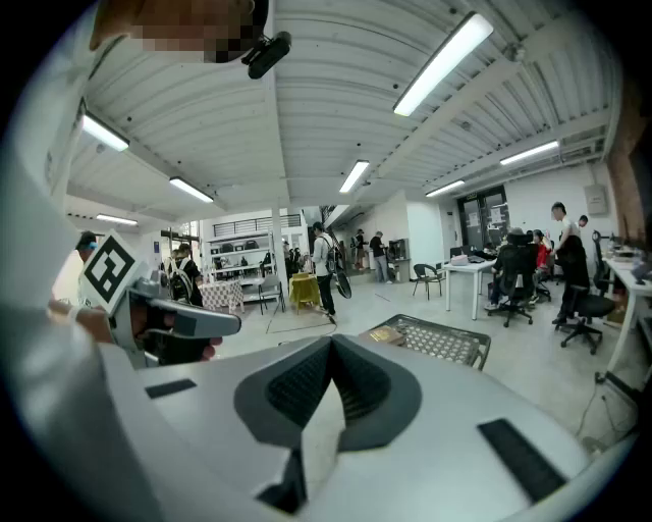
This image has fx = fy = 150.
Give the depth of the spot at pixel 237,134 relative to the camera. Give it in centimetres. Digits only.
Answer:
153
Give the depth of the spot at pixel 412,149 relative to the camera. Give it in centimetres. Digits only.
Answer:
201
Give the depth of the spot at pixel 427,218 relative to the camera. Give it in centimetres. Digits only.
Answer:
421
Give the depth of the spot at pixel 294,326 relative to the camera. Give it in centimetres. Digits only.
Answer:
240
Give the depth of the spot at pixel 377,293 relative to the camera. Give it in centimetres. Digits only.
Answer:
366
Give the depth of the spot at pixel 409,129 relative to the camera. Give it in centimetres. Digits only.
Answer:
179
